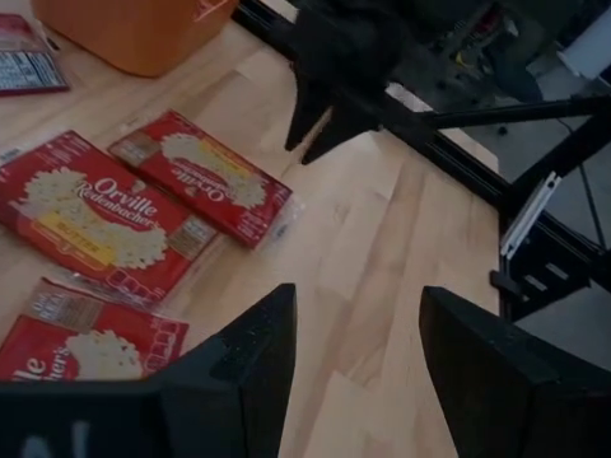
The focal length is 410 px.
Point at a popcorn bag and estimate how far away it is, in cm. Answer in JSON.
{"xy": [106, 224], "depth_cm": 33.3}
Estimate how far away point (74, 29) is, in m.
0.43
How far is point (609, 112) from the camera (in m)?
0.58
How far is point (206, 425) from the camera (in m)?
0.04
